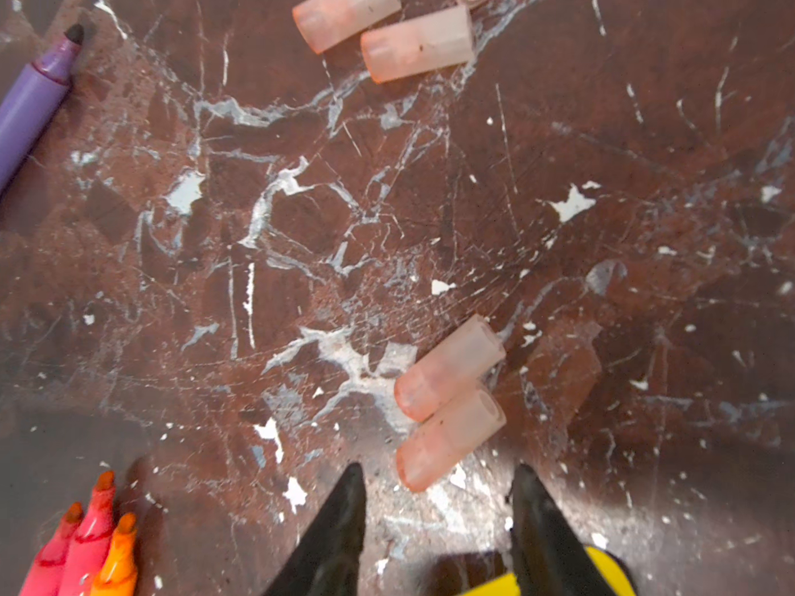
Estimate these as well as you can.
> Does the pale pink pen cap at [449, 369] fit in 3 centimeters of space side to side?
yes
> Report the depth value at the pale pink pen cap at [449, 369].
12.2 centimeters
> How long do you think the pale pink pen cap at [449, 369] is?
4.0 centimeters
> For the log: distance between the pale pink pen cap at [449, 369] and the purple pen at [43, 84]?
22.0 centimeters
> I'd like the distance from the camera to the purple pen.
17.6 centimeters
